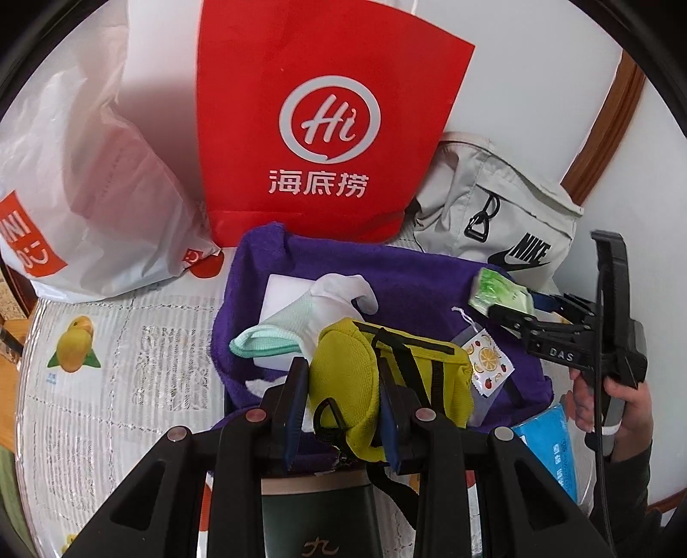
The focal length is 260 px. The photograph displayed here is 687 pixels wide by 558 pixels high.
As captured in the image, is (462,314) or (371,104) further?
(462,314)

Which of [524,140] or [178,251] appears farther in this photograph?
[524,140]

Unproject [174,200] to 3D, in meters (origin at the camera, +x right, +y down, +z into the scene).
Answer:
(-0.159, -0.094, 0.206)

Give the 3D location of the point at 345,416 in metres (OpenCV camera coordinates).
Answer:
(0.003, 0.046, 0.096)

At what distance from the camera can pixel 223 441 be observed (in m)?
0.061

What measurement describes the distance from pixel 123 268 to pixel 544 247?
0.526 m

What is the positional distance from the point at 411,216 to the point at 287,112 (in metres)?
0.250

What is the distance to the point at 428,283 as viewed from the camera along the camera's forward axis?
0.311 meters

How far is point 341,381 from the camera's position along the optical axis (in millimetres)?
103

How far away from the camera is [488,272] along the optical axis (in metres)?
0.253

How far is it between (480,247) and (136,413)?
42.0 cm

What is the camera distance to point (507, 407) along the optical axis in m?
0.232

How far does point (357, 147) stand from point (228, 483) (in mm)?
245

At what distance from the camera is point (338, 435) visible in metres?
0.098

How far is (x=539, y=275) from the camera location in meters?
0.351

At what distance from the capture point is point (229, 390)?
0.546ft

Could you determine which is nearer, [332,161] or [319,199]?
[332,161]

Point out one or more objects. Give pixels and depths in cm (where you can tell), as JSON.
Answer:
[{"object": "red paper bag", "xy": [322, 120], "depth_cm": 18.1}, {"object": "yellow pouch", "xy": [369, 382], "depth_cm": 9.5}, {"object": "white plastic bag", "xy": [86, 180]}, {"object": "purple towel", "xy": [412, 296], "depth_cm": 29.6}, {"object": "white glove", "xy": [331, 301], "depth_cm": 21.5}]
